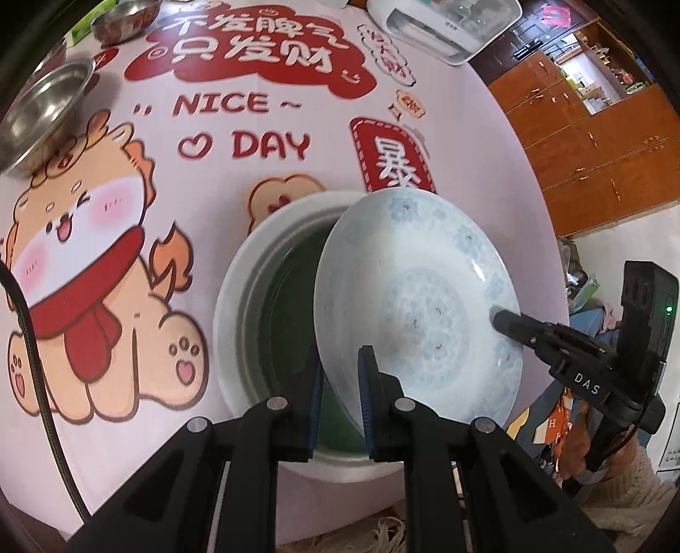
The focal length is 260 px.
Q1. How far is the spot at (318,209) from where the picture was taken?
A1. Roughly 18.2 cm

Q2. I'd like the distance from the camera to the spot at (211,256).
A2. Roughly 16.4 cm

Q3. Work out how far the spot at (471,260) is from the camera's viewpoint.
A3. Roughly 18.8 cm

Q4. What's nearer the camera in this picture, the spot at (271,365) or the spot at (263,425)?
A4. The spot at (263,425)

